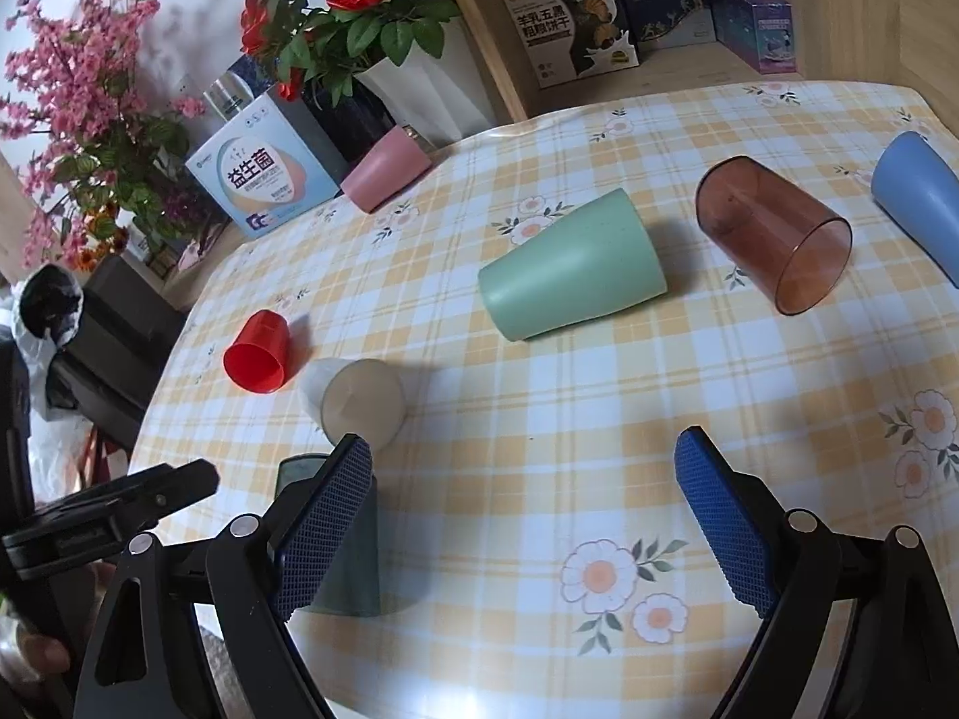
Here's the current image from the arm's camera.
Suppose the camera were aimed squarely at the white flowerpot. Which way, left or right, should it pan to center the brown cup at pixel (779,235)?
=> right
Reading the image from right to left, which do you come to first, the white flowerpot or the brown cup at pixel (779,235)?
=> the brown cup
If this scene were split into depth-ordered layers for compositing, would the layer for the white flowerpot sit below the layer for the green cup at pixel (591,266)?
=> yes
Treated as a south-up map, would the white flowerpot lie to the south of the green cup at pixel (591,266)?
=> yes
